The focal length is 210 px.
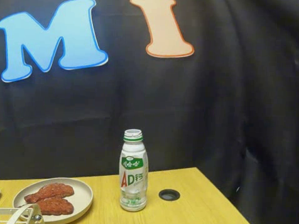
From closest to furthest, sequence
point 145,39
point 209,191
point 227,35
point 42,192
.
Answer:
point 42,192 < point 209,191 < point 145,39 < point 227,35

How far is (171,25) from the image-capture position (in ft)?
2.15

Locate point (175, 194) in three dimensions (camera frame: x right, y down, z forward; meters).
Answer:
(0.076, 0.226, 0.477)

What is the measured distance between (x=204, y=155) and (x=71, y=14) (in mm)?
702

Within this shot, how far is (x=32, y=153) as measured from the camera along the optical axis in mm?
568

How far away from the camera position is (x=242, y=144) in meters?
0.77

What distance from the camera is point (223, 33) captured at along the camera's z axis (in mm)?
713

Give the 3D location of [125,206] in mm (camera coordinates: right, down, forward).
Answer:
(-41, 226, 391)

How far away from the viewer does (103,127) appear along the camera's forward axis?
0.61 metres

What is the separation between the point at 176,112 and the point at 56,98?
14.82 inches

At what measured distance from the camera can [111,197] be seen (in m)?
0.46

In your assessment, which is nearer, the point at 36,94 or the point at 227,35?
the point at 36,94

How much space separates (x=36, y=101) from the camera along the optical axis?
567 mm

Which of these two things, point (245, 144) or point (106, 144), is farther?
point (245, 144)

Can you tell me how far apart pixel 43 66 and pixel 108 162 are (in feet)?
1.33

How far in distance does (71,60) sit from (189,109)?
1.334 ft

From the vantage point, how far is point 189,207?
1.374 ft

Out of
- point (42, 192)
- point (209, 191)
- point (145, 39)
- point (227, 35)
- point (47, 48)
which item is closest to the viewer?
point (42, 192)

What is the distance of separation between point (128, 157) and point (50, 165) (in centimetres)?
35.5

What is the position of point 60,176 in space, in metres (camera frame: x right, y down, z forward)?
(-0.284, 0.235, 0.589)

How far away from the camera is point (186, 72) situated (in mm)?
671

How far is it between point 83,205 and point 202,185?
1.077 feet

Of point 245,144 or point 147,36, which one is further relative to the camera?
point 245,144
